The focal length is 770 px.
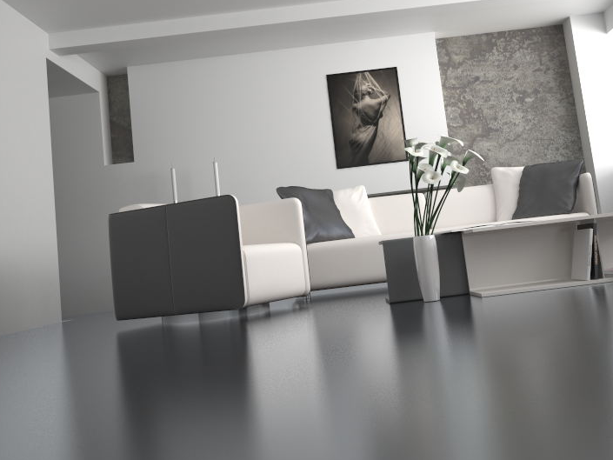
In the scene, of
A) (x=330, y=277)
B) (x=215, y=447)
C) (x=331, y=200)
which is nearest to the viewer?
(x=215, y=447)

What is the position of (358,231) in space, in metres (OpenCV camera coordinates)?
(0.40, 0.01, 5.82)

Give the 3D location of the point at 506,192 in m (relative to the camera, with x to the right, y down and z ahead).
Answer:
(1.56, -0.29, 5.90)

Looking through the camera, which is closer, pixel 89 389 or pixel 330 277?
pixel 89 389

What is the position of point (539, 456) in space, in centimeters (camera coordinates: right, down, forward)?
(26, 25, 88)

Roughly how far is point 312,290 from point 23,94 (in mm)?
2824

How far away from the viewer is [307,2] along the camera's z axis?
6552 millimetres

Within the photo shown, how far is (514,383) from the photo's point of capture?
52.8 inches

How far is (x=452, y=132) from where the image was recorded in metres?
8.08

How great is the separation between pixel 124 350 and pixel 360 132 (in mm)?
5202

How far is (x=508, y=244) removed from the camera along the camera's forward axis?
381cm

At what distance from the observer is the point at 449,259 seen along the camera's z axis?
3857mm

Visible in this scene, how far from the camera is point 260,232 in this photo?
4.87 metres

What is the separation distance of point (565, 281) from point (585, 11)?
4972mm

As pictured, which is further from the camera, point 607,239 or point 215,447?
point 607,239

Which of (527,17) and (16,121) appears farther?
(527,17)

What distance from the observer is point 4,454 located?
129 cm

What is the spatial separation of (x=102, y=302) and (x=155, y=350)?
5.33 m

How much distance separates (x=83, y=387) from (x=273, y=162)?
5.99m

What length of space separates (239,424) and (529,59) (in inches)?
297

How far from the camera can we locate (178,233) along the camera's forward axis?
4295 millimetres

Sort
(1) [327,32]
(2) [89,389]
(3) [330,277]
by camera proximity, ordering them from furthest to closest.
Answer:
(1) [327,32] → (3) [330,277] → (2) [89,389]

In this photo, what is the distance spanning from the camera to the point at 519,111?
805cm
